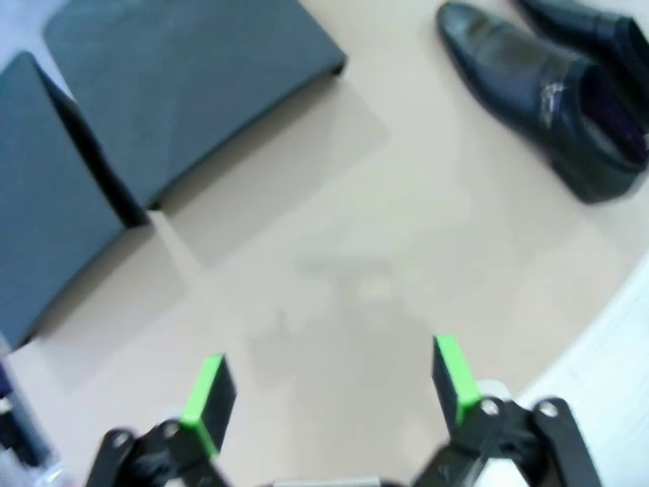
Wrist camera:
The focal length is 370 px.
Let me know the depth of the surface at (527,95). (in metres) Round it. 0.28 meters
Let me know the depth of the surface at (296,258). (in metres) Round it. 0.33 meters
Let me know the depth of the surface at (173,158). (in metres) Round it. 0.27 meters
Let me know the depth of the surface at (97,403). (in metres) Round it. 0.33 meters
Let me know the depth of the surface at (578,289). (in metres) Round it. 0.31 meters
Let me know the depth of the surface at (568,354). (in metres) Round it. 0.30 meters
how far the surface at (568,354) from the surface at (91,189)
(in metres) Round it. 0.47 meters
